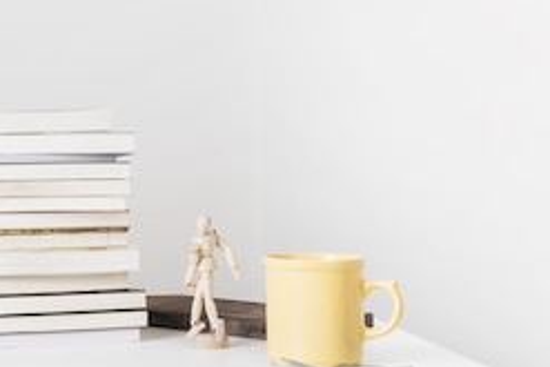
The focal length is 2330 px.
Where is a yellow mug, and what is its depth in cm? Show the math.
Pixel: (321, 308)
Edge pixels: (268, 296), (399, 321)
Size in pixels = sqrt((399 - 268)^2 + (321 - 296)^2) = 133 px
Actual size: about 10.5 cm
Depth = focal length * actual size / size in pixels = 2330 * 10.5 / 133 = 183.9 cm
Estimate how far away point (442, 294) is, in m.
2.119
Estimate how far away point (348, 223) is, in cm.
230.1
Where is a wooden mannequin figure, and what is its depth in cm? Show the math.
Pixel: (205, 283)
Edge pixels: (205, 345), (208, 216)
Size in pixels = sqrt((208 - 205)^2 + (345 - 216)^2) = 129 px
Actual size: about 11.1 cm
Depth = focal length * actual size / size in pixels = 2330 * 11.1 / 129 = 200.5 cm
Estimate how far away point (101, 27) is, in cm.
247.8
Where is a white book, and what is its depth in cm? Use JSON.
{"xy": [7, 323], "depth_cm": 200.7}
